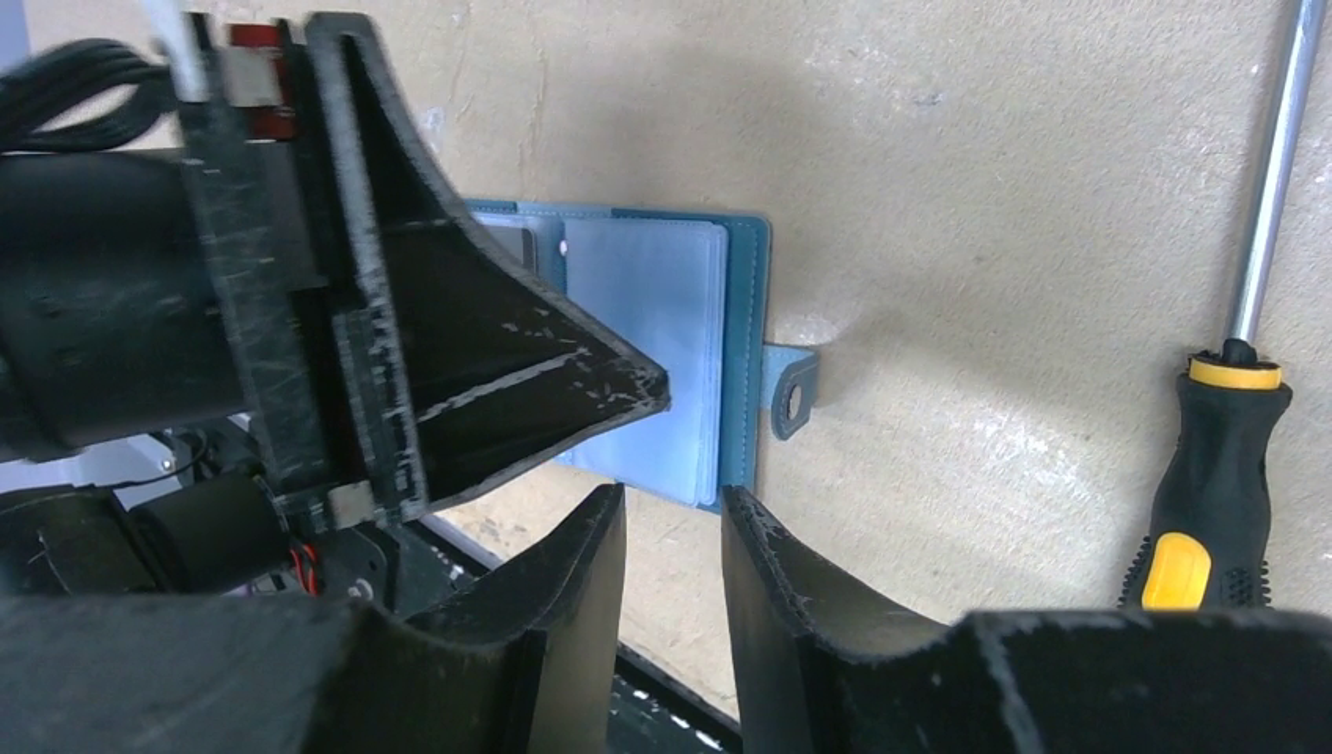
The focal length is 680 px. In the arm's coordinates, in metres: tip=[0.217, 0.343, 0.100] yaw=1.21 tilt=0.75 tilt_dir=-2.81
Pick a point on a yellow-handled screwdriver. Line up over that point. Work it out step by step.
Yellow-handled screwdriver: at (1200, 566)
Where the gripper would land: (797, 418)
Error right in the image ~ 0.104 m
Error up in the image ~ -0.017 m
Image right, in the arm's axes = (cos(yaw), sin(yaw)) = (cos(1.21), sin(1.21)) = (0.353, 0.936)
Image up, in the arm's axes = (-sin(yaw), cos(yaw)) = (-0.936, 0.353)
Move = error right * image right + error up * image up = 0.104 * (0.353, 0.936) + (-0.017) * (-0.936, 0.353) = (0.053, 0.091) m
Target = tip + move = (0.217, 0.343) + (0.053, 0.091) = (0.270, 0.434) m
Distance to move = sqrt(0.053**2 + 0.091**2) = 0.105 m
Lined up to begin with (within 0.02 m)? 0.105 >= 0.02, so no
